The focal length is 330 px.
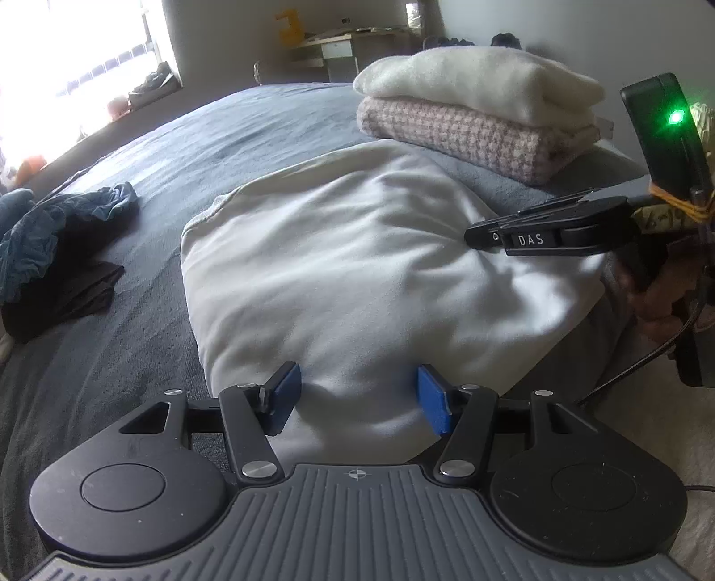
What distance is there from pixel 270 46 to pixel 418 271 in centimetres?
232.7

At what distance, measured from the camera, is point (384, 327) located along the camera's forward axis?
0.167 meters

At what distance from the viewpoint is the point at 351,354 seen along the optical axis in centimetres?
16.0

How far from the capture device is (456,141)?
344 mm

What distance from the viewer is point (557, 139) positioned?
291mm

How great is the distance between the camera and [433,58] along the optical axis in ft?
0.980

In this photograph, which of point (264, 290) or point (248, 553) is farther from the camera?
point (264, 290)

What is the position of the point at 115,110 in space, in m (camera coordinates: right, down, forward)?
(-1.701, -1.295, 1.636)

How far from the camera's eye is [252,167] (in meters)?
0.466

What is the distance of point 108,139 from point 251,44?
1103mm

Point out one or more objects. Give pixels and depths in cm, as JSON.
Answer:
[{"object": "bed", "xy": [175, 176], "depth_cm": 53.3}, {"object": "cream garment", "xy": [358, 277], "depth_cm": 19.5}]

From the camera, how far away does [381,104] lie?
1.358 ft

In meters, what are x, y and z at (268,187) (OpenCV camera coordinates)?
(-0.088, -0.105, 0.312)

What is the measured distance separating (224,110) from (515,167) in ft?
3.371

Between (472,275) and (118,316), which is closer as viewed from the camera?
(472,275)

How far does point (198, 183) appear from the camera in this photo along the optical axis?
0.476 meters

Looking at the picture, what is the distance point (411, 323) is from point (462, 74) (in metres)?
0.276
